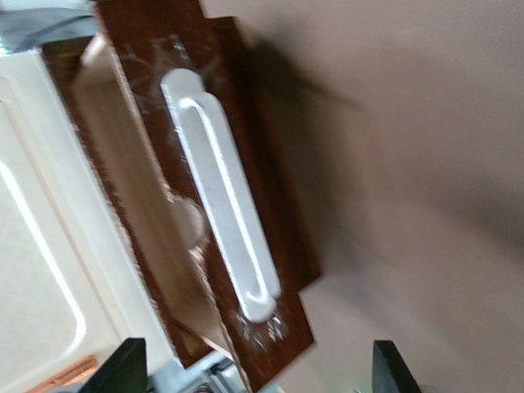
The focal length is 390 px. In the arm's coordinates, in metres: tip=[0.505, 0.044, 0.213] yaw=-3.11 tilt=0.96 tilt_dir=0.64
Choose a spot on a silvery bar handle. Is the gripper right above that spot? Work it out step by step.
Silvery bar handle: at (225, 208)
Going straight down, the gripper lands at: (500, 149)
Gap right in the picture ≈ -0.124 m
Gap up in the picture ≈ -0.043 m
Picture right, in the arm's axes = (cos(yaw), sin(yaw)) = (cos(-3.11), sin(-3.11)) = (-1.000, -0.032)
Picture up, in the arm's axes = (-sin(yaw), cos(yaw)) = (0.032, -1.000)
Move = gap right × picture right + gap up × picture up = -0.124 × (-1.000, -0.032) + (-0.043) × (0.032, -1.000) = (0.123, 0.047) m
Target = tip + move = (0.505, 0.044) + (0.123, 0.047) = (0.628, 0.091) m
Distance to move = √(0.123² + 0.047²) = 0.132 m
Lined up (within 0.02 m)? 0.132 ≥ 0.02, so no
